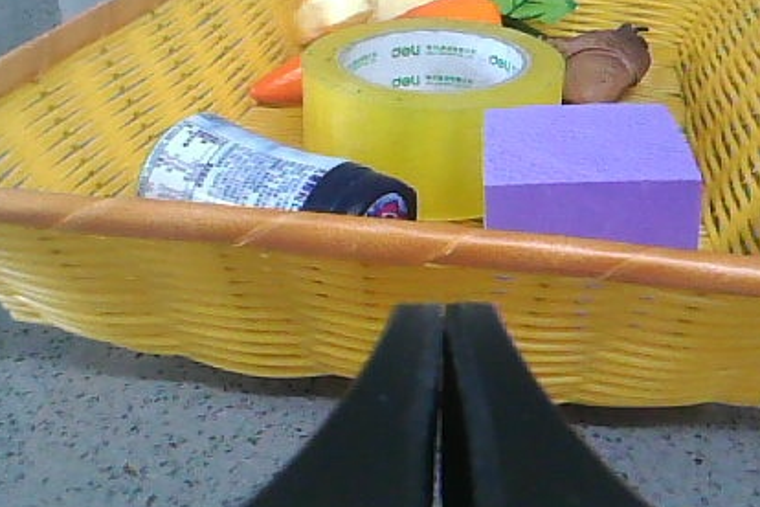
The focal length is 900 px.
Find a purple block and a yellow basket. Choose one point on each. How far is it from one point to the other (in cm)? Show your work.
Purple block: pixel (592, 175), depth ≈ 25.8 cm
Yellow basket: pixel (742, 87), depth ≈ 40.2 cm
Gap in the image plane ≈ 9.7 cm
Depth gap = 40.2 - 25.8 = 14.4 cm
Straight-line distance = sqrt(gap in the image plane^2 + depth gap^2) = sqrt(9.7^2 + 14.4^2) = 17.4 cm
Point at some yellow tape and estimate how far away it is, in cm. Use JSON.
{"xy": [432, 111], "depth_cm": 32.9}
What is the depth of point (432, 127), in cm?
33.1
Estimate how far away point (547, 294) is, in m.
0.222
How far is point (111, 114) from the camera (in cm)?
34.5
